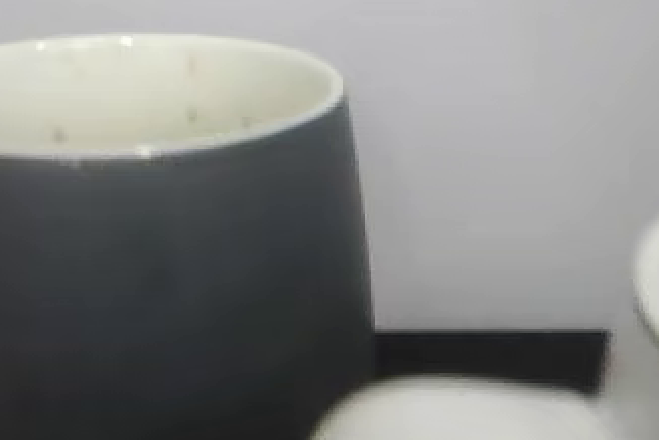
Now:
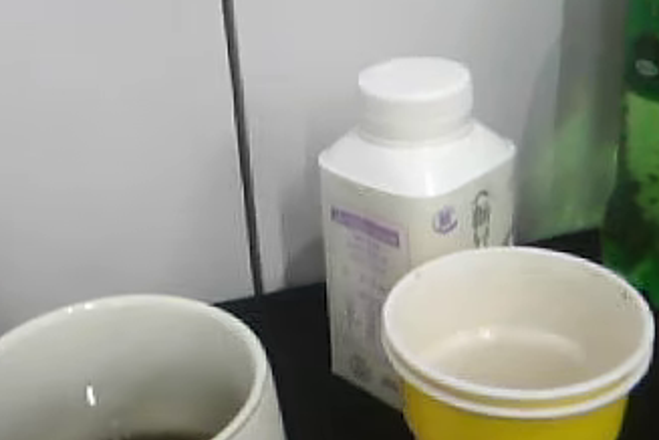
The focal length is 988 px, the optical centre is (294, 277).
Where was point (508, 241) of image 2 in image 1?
out of view
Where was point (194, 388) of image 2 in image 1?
out of view
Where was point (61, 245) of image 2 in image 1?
[522, 203]
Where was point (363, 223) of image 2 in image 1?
out of view
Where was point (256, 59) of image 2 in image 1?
out of view
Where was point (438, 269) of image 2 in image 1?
out of view
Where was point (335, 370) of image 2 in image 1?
out of view
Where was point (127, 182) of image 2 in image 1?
out of view
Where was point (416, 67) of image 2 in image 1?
out of view
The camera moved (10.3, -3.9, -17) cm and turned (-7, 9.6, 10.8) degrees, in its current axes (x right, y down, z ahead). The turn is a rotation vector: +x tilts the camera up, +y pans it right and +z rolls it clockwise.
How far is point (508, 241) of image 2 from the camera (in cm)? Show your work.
Same point in image 1: out of view, so can't triangulate
Estimated depth: about 35.8 cm
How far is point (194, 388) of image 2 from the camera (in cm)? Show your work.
Same point in image 1: out of view, so can't triangulate
Estimated depth: about 28.2 cm
